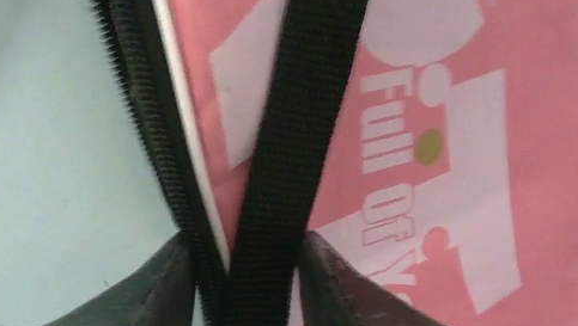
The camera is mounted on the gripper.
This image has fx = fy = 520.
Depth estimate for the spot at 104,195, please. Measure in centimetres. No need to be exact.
14 centimeters

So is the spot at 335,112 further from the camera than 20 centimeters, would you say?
no

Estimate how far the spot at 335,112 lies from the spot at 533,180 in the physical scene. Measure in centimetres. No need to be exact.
10 centimeters

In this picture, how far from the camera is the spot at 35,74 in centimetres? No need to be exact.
12 centimeters

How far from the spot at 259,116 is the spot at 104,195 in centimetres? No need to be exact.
5 centimeters

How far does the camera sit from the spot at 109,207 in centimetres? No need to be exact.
14 centimeters

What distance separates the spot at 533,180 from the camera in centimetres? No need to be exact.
20 centimeters

